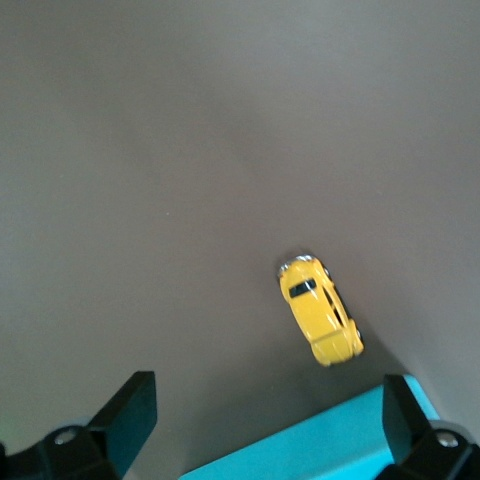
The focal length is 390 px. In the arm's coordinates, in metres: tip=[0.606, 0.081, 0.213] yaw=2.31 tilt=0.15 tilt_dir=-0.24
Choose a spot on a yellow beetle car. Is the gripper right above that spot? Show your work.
Yellow beetle car: at (308, 289)
Going straight down, the gripper lands at: (311, 264)
Error right in the image ≈ -0.001 m
Error up in the image ≈ -0.019 m
Image right, in the arm's axes = (cos(yaw), sin(yaw)) = (cos(2.31), sin(2.31)) = (-0.674, 0.739)
Image up, in the arm's axes = (-sin(yaw), cos(yaw)) = (-0.739, -0.674)
Move = error right · image right + error up · image up = -0.001 · (-0.674, 0.739) + (-0.019) · (-0.739, -0.674) = (0.015, 0.012) m
Goal = tip + move = (0.606, 0.081) + (0.015, 0.012) = (0.621, 0.093) m
Length of the move = √(0.015² + 0.012²) = 0.019 m
Lined up (within 0.02 m)? 0.019 < 0.02, so yes
